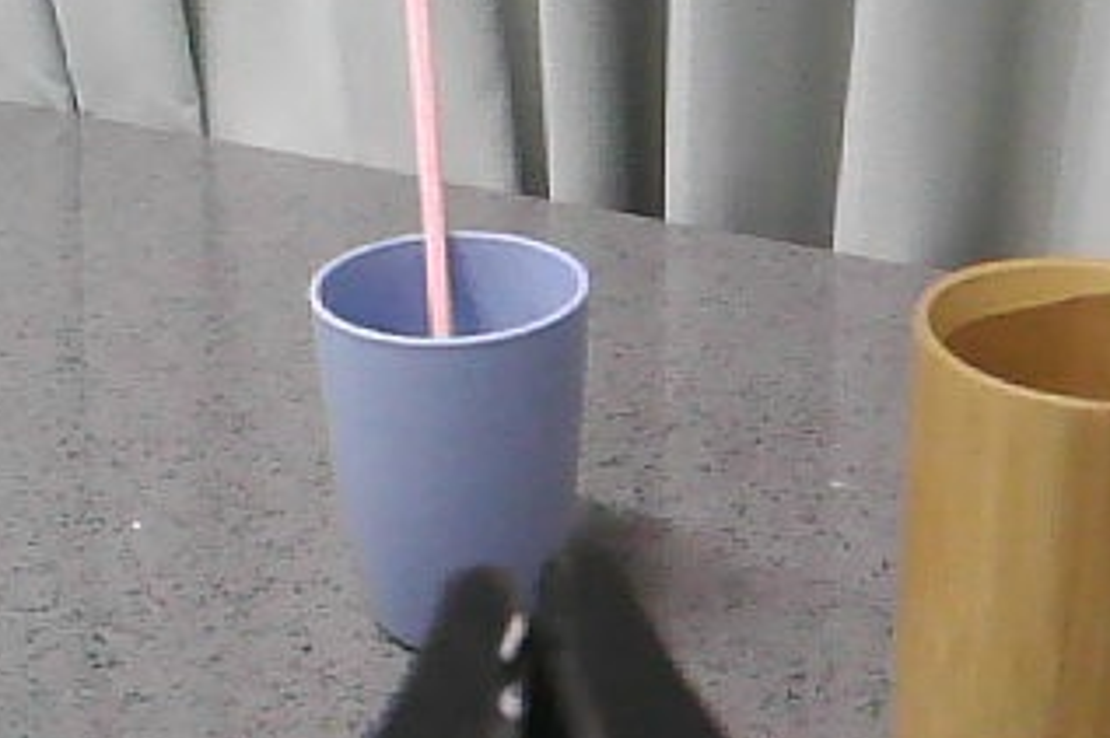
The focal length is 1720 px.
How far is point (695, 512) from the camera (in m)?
0.563
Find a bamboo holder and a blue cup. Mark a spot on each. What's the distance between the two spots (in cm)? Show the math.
Bamboo holder: pixel (1041, 627), depth ≈ 36.8 cm
Blue cup: pixel (449, 431), depth ≈ 45.0 cm
Offset in the image plane ≈ 13.3 cm
Depth offset = 45.0 − 36.8 = 8.2 cm
Distance = √(offset in the image plane² + depth offset²) = √(13.3² + 8.2²) = 15.6 cm
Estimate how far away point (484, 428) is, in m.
0.451
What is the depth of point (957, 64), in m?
0.734
